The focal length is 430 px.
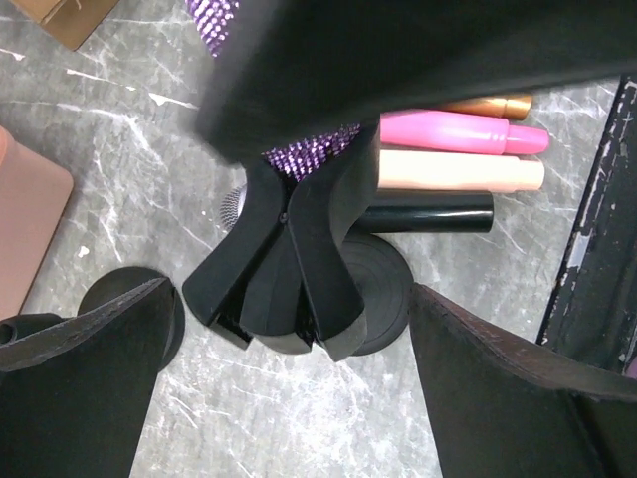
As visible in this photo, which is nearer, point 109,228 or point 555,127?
point 555,127

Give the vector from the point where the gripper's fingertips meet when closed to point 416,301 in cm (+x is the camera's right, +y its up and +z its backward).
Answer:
(4.2, -0.2, 0.8)

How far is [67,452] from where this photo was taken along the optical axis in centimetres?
8.3

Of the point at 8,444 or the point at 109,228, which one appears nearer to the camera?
the point at 8,444

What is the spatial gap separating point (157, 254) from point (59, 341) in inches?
13.87

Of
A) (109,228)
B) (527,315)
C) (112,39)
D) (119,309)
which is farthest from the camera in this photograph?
(112,39)

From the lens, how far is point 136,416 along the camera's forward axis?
0.118 m

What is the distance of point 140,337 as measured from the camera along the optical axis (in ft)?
0.393

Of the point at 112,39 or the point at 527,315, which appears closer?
the point at 527,315

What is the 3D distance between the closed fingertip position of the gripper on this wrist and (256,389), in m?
0.273

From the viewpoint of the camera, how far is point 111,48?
468 millimetres

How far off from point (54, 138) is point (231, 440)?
0.370m

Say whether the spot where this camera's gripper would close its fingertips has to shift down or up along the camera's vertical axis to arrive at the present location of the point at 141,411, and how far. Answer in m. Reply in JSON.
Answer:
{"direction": "down", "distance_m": 0.032}

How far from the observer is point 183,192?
0.430 meters

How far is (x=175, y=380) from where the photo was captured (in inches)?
15.85

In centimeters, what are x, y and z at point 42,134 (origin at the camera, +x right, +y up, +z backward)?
(-30.7, 11.6, -46.6)

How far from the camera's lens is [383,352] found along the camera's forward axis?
0.378 metres

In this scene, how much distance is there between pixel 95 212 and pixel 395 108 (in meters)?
0.448

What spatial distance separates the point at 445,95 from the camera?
0.066 meters

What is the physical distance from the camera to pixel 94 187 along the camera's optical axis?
44.6 centimetres

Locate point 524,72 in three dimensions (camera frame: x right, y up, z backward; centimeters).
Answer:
(3.0, 2.4, -6.3)

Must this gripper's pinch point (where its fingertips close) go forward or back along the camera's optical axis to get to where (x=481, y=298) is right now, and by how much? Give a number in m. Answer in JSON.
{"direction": "forward", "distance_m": 0.224}

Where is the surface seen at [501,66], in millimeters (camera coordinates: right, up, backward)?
(26, 25, -63)

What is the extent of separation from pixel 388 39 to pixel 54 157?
1.659 feet

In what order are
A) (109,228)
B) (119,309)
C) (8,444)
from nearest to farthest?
(8,444) < (119,309) < (109,228)

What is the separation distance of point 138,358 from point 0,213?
1.101 ft

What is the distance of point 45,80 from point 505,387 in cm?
56.5
